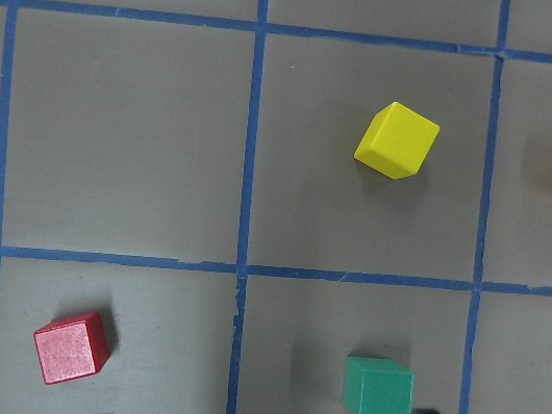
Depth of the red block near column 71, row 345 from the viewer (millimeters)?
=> 427 millimeters
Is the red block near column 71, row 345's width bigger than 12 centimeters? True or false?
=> False
